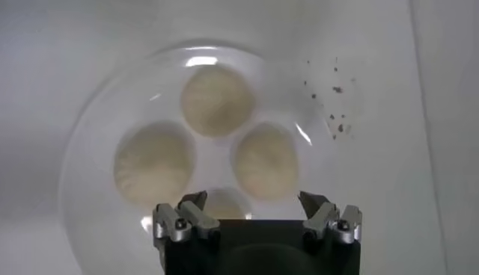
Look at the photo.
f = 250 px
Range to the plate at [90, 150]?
Roughly 26.8 cm.
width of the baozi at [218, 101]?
I'd put it at 8.8 cm.
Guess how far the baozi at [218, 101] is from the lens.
30.9 cm, roughly.
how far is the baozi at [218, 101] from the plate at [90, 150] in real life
~15.3 cm
